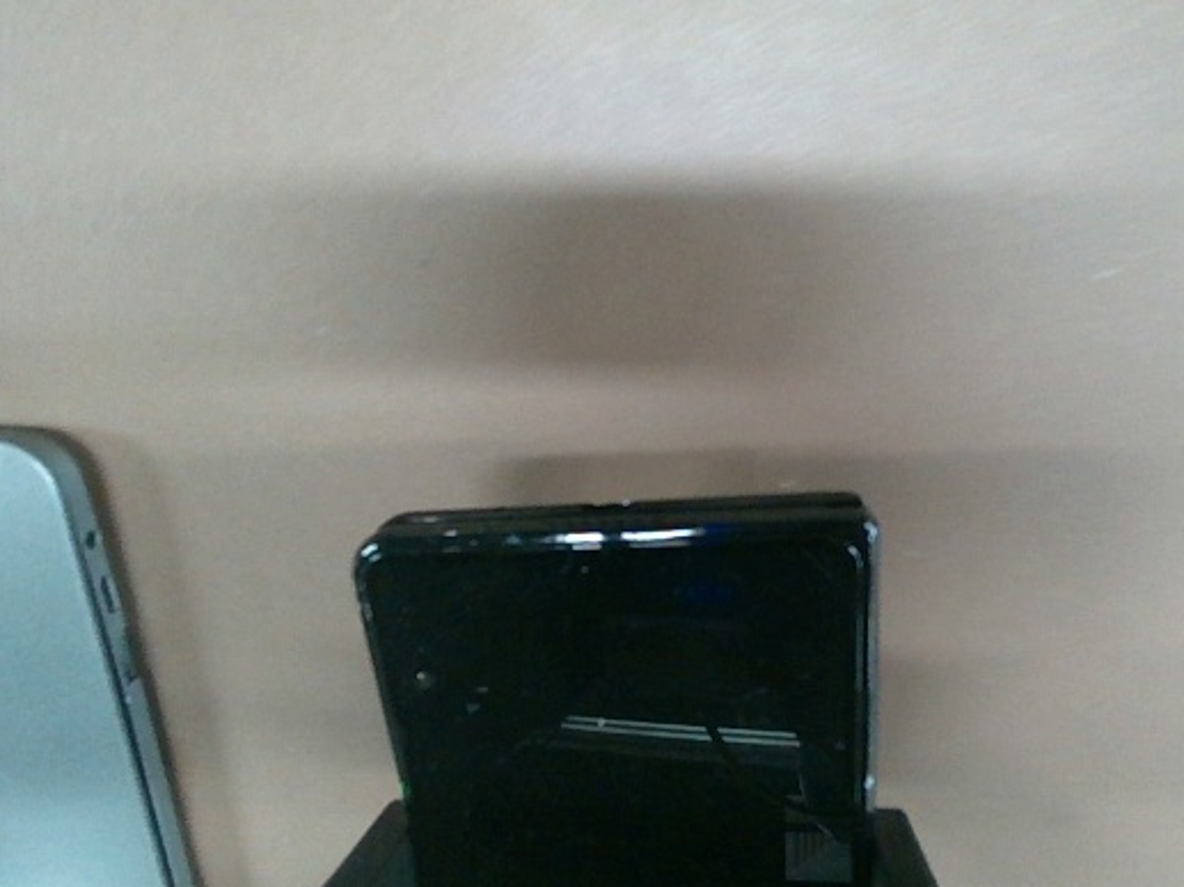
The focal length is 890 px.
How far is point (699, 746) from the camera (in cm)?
12.9
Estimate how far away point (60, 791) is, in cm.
19.3
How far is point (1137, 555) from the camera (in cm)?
17.5
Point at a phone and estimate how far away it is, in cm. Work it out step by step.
Position in the image: (628, 686)
Endpoints: (403, 780), (870, 775)
Apparent size = √((870 − 403)² + (780 − 775)²) = 467 px
Real size ≈ 7.1 cm
Distance from the camera = focal length × real size / apparent size = 890 × 7.1 / 467 = 13.5 cm
